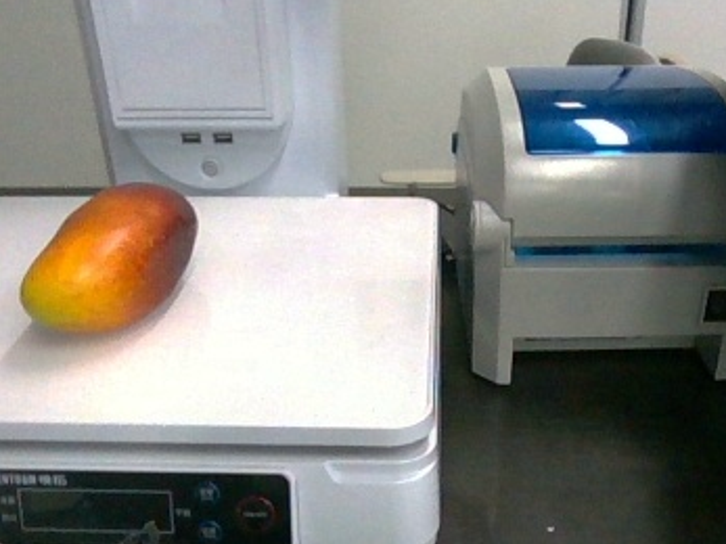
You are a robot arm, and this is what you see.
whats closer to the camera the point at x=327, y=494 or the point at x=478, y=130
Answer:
The point at x=327, y=494.
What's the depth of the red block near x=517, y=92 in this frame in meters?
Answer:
Not in view.
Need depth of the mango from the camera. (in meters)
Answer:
0.404 metres.
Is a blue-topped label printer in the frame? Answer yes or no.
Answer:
Yes.
